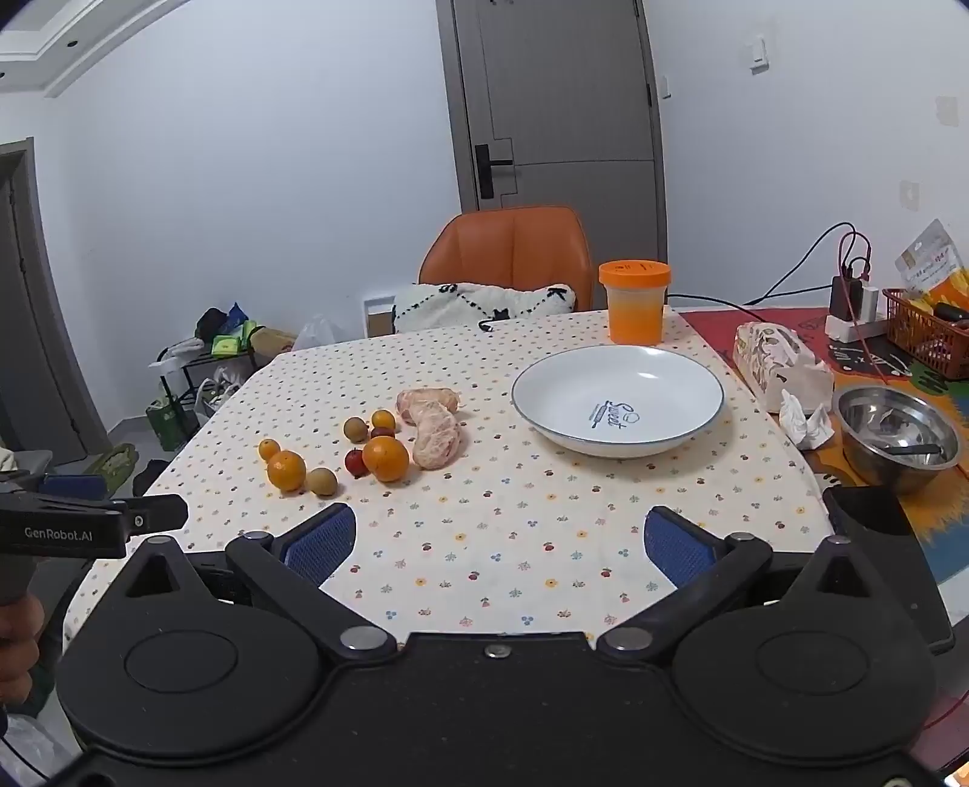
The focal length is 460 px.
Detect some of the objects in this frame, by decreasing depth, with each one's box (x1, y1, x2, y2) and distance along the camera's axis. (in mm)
brown leather chair: [418, 206, 594, 311], 1129 mm
white power strip: [825, 314, 889, 343], 559 mm
orange plastic jar: [599, 260, 671, 345], 559 mm
orange fruit: [371, 409, 397, 431], 465 mm
white oval plate: [511, 345, 724, 458], 463 mm
small brown fruit: [343, 417, 369, 443], 455 mm
orange fruit: [258, 438, 280, 461], 435 mm
tissue pack: [733, 322, 834, 413], 406 mm
orange fruit: [267, 450, 306, 492], 382 mm
orange fruit: [362, 436, 410, 483], 378 mm
small brown fruit: [305, 467, 339, 496], 375 mm

